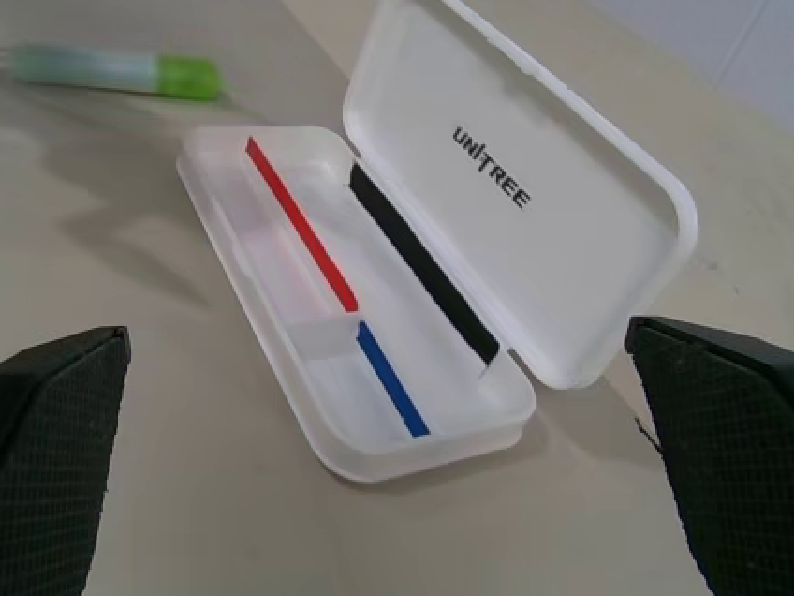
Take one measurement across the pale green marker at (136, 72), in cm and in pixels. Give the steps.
Real size: about 11.6 cm
Edge pixels: (8, 59), (222, 81)
Size in pixels = sqrt((222 - 8)^2 + (81 - 59)^2) = 215 px
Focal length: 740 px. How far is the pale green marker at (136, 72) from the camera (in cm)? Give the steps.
Depth = focal length * real size / size in pixels = 740 * 11.6 / 215 = 39.9 cm
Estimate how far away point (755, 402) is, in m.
0.07
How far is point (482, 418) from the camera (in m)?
0.27
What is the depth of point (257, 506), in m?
0.22
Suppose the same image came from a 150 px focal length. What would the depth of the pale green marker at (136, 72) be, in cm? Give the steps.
Depth = focal length * real size / size in pixels = 150 * 11.6 / 215 = 8.1 cm
